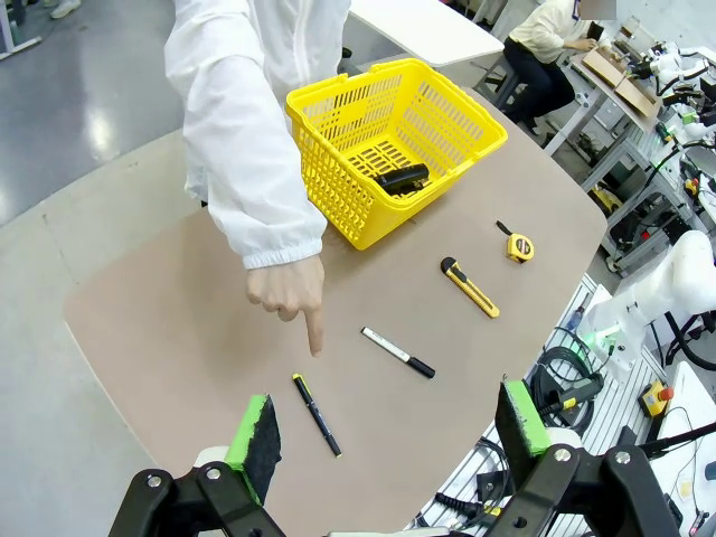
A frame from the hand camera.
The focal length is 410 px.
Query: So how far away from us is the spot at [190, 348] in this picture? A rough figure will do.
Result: 55 cm.
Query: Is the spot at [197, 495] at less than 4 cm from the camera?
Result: Nope.
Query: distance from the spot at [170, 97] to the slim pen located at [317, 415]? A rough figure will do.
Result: 210 cm.
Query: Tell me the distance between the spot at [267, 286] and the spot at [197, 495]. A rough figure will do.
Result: 35 cm.
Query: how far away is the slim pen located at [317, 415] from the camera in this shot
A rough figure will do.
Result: 55 cm.
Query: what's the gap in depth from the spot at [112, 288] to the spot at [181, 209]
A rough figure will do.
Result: 111 cm.
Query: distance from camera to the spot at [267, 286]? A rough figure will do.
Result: 44 cm.
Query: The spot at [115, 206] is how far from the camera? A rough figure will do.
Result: 157 cm.
